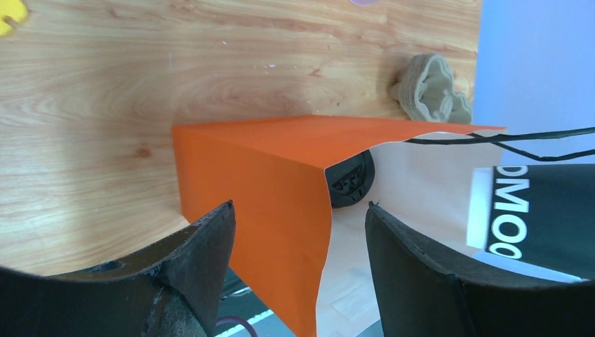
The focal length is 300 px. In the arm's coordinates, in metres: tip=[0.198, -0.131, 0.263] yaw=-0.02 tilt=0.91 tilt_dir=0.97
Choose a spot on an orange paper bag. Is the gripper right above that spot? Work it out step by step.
Orange paper bag: at (255, 163)
Going straight down, the gripper lands at: (194, 163)
Gap right in the image ≈ 0.006 m
Gap up in the image ≈ 0.013 m
Image right, in the arm's axes = (cos(yaw), sin(yaw)) = (cos(-0.02), sin(-0.02)) = (1.000, -0.020)
Image up, in the arm's axes = (-sin(yaw), cos(yaw)) = (0.020, 1.000)
Move = gap right × image right + gap up × image up = 0.006 × (1.000, -0.020) + 0.013 × (0.020, 1.000) = (0.006, 0.013) m
New position = tip + move = (0.198, -0.131) + (0.006, 0.013) = (0.204, -0.118) m
Length of the move = √(0.006² + 0.013²) = 0.014 m
Lined up (within 0.02 m)? 0.014 < 0.02, so yes
